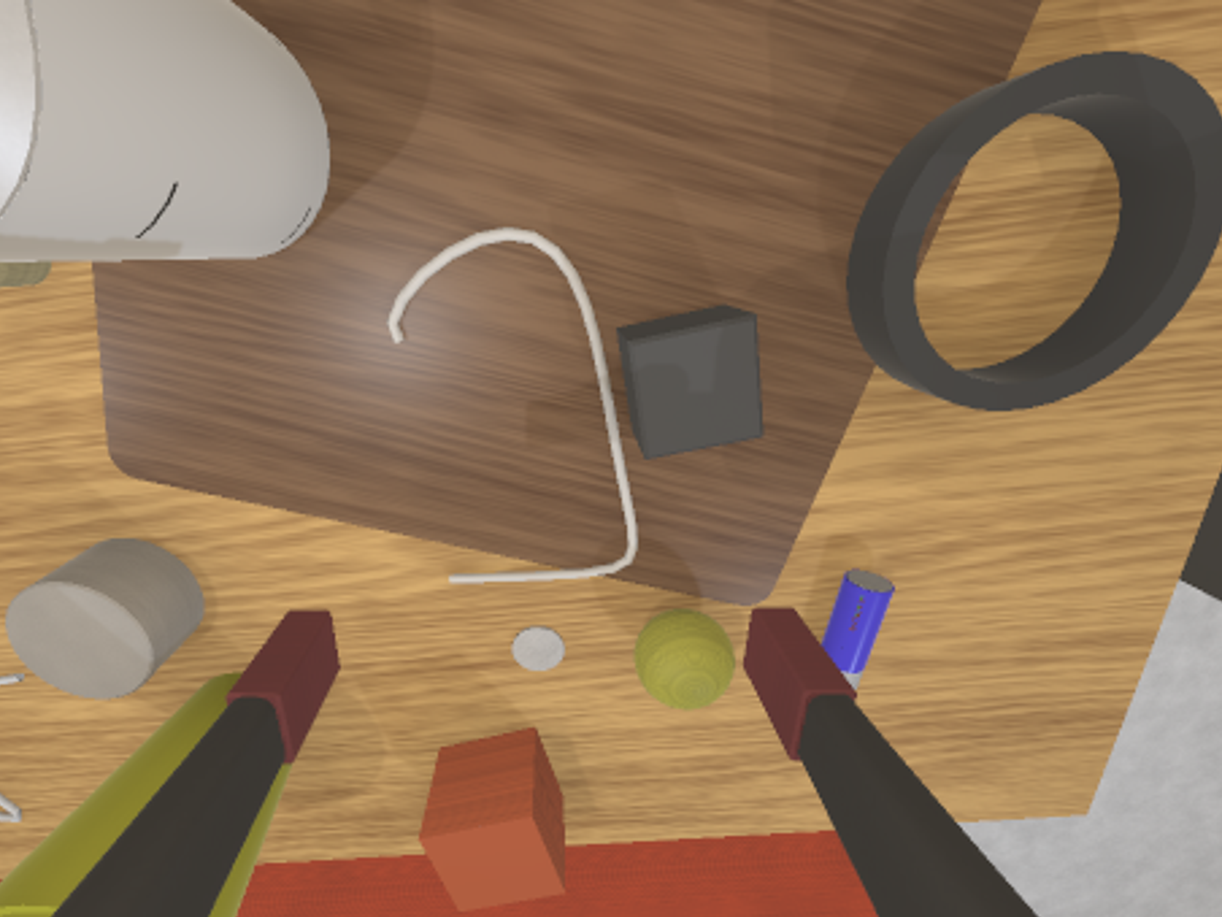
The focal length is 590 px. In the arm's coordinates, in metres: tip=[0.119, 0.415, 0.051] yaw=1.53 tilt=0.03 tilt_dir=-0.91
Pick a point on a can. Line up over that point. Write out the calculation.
Can: at (77, 133)
Spot straight below the gripper: (547, 447)
Error right in the image ≈ -0.070 m
Error up in the image ≈ 0.083 m
Image right, in the arm's axes = (cos(yaw), sin(yaw)) = (cos(1.53), sin(1.53)) = (0.041, 0.999)
Image up, in the arm's axes = (-sin(yaw), cos(yaw)) = (-0.999, 0.041)
Move = error right × image right + error up × image up = -0.070 × (0.041, 0.999) + 0.083 × (-0.999, 0.041) = (-0.086, -0.067) m
Target = tip + move = (0.119, 0.415) + (-0.086, -0.067) = (0.033, 0.348) m
Distance to move = √((-0.086)² + (-0.067)²) = 0.109 m
Lined up before moving (within 0.02 m)? 0.109 ≥ 0.02, so no
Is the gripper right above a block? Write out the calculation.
Block: at (496, 820)
Spot straight below the gripper: (547, 447)
Error right in the image ≈ -0.020 m
Error up in the image ≈ -0.144 m
Image right, in the arm's axes = (cos(yaw), sin(yaw)) = (cos(1.53), sin(1.53)) = (0.041, 0.999)
Image up, in the arm's axes = (-sin(yaw), cos(yaw)) = (-0.999, 0.041)
Move = error right × image right + error up × image up = -0.020 × (0.041, 0.999) + (-0.144) × (-0.999, 0.041) = (0.143, -0.026) m
Target = tip + move = (0.119, 0.415) + (0.143, -0.026) = (0.262, 0.389) m
Distance to move = √(0.143² + (-0.026)²) = 0.145 m
Lined up (within 0.02 m)? 0.145 ≥ 0.02, so no
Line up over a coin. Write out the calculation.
Coin: at (539, 647)
Spot straight below the gripper: (547, 447)
Error right in the image ≈ -0.003 m
Error up in the image ≈ -0.092 m
Image right, in the arm's axes = (cos(yaw), sin(yaw)) = (cos(1.53), sin(1.53)) = (0.041, 0.999)
Image up, in the arm's axes = (-sin(yaw), cos(yaw)) = (-0.999, 0.041)
Move = error right × image right + error up × image up = -0.003 × (0.041, 0.999) + (-0.092) × (-0.999, 0.041) = (0.092, -0.007) m
Target = tip + move = (0.119, 0.415) + (0.092, -0.007) = (0.211, 0.408) m
Distance to move = √(0.092² + (-0.007)²) = 0.092 m
Lined up before moving (within 0.02 m)? 0.092 ≥ 0.02, so no
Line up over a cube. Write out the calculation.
Cube: at (693, 380)
Spot straight below the gripper: (547, 447)
Error right in the image ≈ 0.044 m
Error up in the image ≈ 0.032 m
Image right, in the arm's axes = (cos(yaw), sin(yaw)) = (cos(1.53), sin(1.53)) = (0.041, 0.999)
Image up, in the arm's axes = (-sin(yaw), cos(yaw)) = (-0.999, 0.041)
Move = error right × image right + error up × image up = 0.044 × (0.041, 0.999) + 0.032 × (-0.999, 0.041) = (-0.030, 0.045) m
Target = tip + move = (0.119, 0.415) + (-0.030, 0.045) = (0.089, 0.460) m
Distance to move = √((-0.030)² + 0.045²) = 0.054 m
Lined up before moving (within 0.02 m)? 0.054 ≥ 0.02, so no
